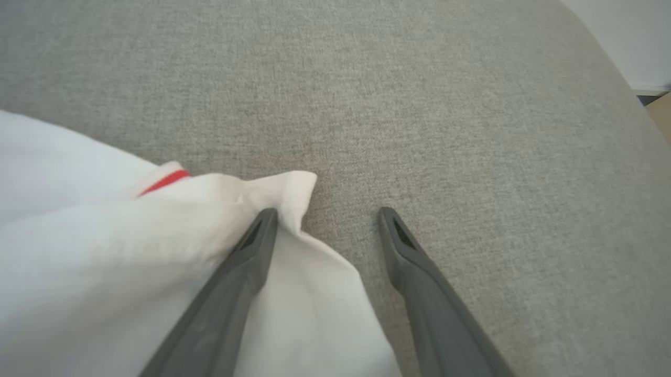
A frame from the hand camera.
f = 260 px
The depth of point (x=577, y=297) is ten centimetres.
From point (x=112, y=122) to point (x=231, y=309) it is nine centimetres.
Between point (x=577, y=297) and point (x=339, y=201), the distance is eleven centimetres.
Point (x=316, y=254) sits nine centimetres from the camera.
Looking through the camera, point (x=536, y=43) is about sixteen centimetres away.
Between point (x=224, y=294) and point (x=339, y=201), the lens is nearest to point (x=224, y=294).
